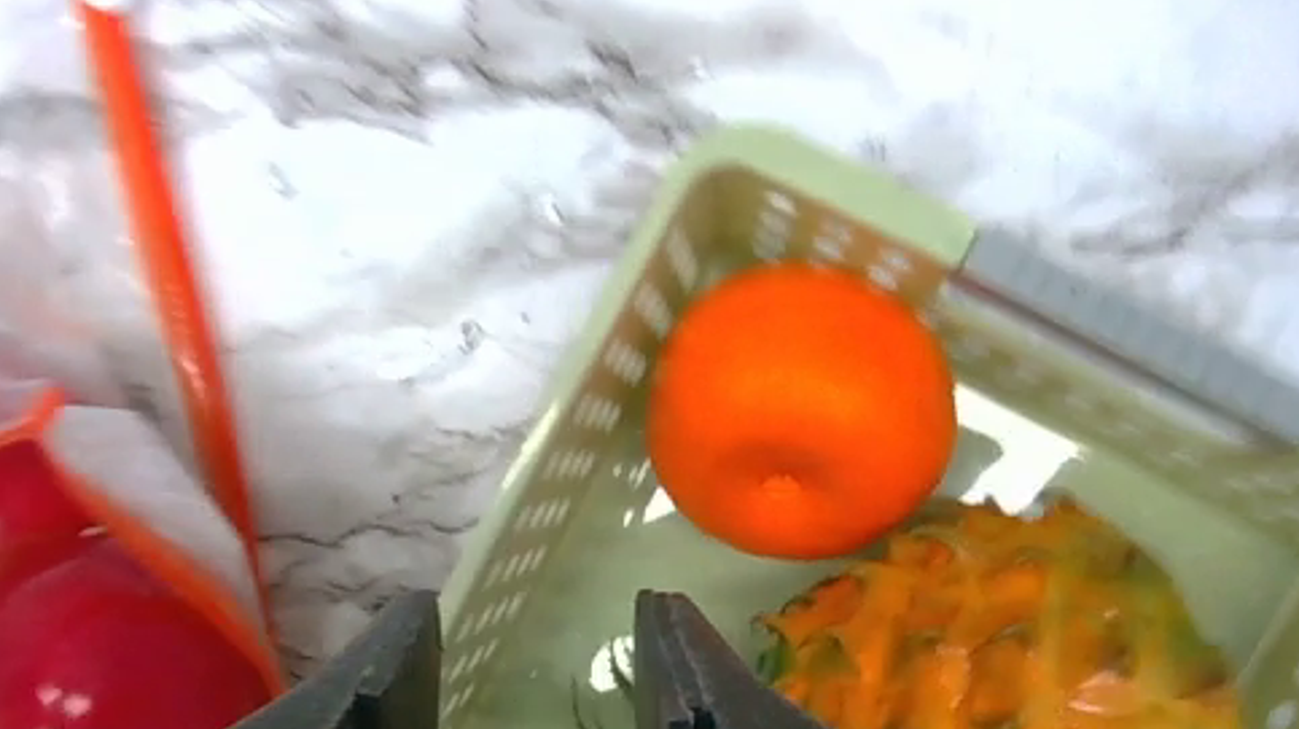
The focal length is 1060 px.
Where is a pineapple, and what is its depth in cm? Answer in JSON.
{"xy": [1001, 655], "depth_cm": 21.5}
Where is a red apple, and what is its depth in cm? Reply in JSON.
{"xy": [76, 673], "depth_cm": 22.4}
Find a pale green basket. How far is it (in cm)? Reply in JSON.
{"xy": [1294, 515], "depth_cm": 25.6}
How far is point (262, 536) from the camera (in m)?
0.334
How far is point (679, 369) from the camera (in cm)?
25.3
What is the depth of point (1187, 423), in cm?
25.1
